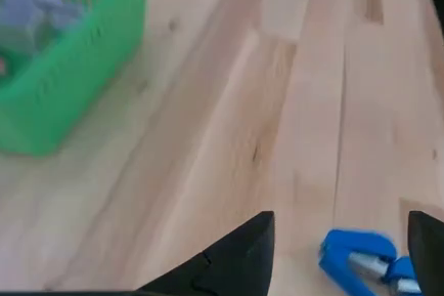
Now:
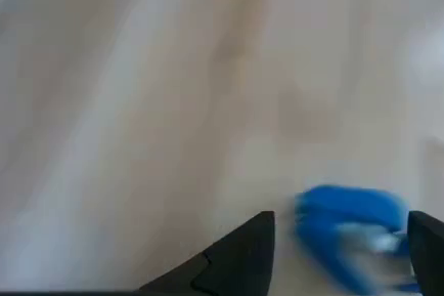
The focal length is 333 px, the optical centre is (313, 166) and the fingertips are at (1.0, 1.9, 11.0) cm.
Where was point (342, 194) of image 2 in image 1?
[348, 234]
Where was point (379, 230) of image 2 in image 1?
[376, 260]
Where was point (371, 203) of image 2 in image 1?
[369, 239]
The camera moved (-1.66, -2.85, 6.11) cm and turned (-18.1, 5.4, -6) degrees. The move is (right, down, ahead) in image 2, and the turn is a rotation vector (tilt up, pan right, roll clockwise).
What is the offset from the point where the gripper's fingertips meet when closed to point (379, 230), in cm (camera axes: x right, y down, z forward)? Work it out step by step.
Match in image 1: (376, 260)
Lens distortion: small
Corrected for the turn = (376, 260) rotated by (18.1, -5.4, 6) degrees = (338, 156)
Shift in y = 156 - 230 = -74 px
Pixels from centre = 156 - 166 = -10 px
Depth = (focal length · move down - pixels from centre · move ahead) / shift = (333 · (-2.85) - (-10) · 6.11) / (-74) = (-949.05 - (-61.1)) / (-74) = -887.95 / (-74) = 12.0 cm
Right of the camera = (x - centre x) · depth / focal length = (379 - 313) · 12.0 / 333 = 2.4 cm
Down from the camera = (y - centre y) · depth / focal length = (230 - 166) · 12.0 / 333 = 2.3 cm
From the fingertips = (right, down, depth) - fingertips = (2.4, 2.3, 12.0) - (1.0, 1.9, 11.0) = (1.4, 0.4, 1.0) cm
If I closed now, would that point be between the fingertips? maybe
